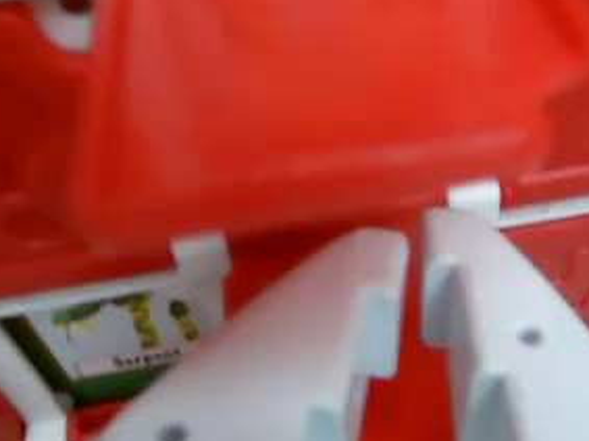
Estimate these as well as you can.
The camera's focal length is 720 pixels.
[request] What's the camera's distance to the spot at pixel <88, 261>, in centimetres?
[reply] about 8 cm
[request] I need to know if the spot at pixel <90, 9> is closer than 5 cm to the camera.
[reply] nope
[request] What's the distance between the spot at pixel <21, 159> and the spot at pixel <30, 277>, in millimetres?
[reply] about 17 mm
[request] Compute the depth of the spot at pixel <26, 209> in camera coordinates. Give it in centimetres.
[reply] about 7 cm
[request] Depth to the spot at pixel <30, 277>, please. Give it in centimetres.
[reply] about 8 cm
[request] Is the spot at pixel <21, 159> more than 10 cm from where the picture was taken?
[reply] nope
